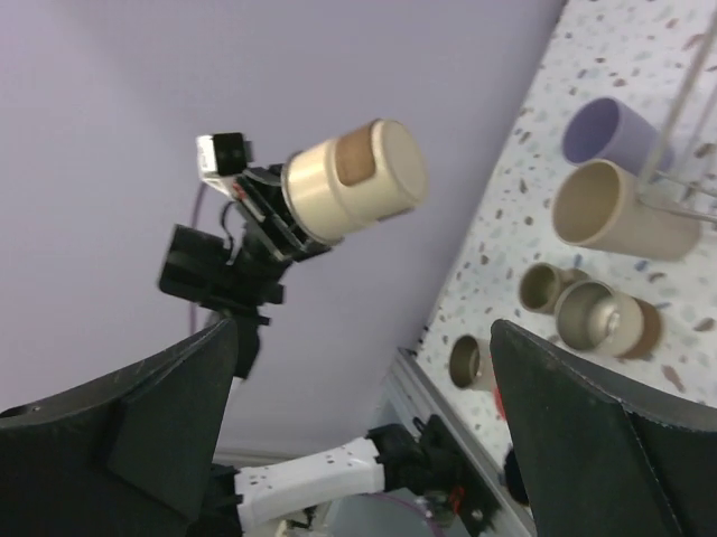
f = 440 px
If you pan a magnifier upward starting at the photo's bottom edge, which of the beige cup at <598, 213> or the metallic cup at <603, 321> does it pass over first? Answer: the metallic cup
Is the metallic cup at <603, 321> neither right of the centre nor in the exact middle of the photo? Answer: no
